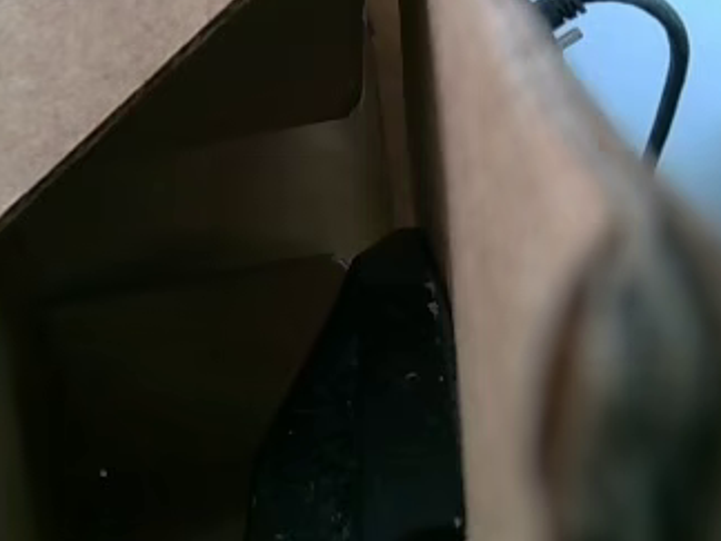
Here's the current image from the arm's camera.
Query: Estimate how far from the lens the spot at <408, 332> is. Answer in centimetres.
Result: 7.1 centimetres
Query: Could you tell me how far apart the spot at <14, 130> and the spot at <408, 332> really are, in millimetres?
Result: 34 millimetres
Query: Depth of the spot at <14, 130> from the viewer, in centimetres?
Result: 5.4 centimetres
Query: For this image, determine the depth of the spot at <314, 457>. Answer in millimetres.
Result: 64 millimetres
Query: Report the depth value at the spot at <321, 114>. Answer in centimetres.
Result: 11.3 centimetres
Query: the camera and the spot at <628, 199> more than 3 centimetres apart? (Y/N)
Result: Y
